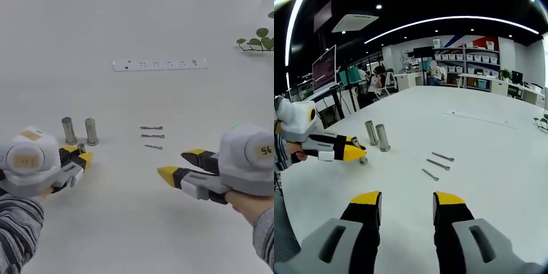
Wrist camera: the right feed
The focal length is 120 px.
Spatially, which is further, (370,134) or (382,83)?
(382,83)

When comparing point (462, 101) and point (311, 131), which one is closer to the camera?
point (311, 131)

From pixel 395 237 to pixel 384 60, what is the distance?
21.452 ft

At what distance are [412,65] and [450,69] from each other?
1.657 metres

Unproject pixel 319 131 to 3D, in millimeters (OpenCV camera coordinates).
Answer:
(-193, -13, 203)

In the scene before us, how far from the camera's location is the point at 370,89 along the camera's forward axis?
229.0 centimetres

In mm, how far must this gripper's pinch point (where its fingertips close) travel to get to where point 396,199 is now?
63

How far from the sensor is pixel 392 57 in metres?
5.102

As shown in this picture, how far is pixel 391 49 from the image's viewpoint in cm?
488.8

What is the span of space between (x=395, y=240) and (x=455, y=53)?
18.763 feet

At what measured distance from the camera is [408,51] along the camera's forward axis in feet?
15.993

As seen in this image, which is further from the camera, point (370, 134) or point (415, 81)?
point (415, 81)

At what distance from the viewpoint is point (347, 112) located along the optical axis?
74.26 inches

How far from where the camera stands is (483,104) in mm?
522

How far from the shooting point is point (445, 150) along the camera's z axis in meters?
0.266

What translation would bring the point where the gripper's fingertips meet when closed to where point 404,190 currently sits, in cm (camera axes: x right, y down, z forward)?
(-0.3, 2.6, 6.4)

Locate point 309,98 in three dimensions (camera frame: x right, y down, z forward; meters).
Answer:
(-0.453, -0.178, 0.384)

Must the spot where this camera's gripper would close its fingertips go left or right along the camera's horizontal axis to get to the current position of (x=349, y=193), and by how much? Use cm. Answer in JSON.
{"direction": "left", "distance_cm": 10.6}

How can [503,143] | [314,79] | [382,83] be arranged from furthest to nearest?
[382,83] > [314,79] > [503,143]

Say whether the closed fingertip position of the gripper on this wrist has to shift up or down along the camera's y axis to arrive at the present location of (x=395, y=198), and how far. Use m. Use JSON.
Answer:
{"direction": "down", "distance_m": 0.035}

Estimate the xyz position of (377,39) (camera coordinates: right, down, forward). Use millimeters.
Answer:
(-1483, -4760, 4285)

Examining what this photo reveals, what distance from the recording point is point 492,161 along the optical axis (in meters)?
0.215

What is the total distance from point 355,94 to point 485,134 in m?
2.236

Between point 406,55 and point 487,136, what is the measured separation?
6149 millimetres

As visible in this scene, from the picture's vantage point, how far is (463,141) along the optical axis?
28.9 centimetres

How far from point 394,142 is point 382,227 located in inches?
8.45

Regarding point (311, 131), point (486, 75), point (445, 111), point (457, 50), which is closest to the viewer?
point (311, 131)
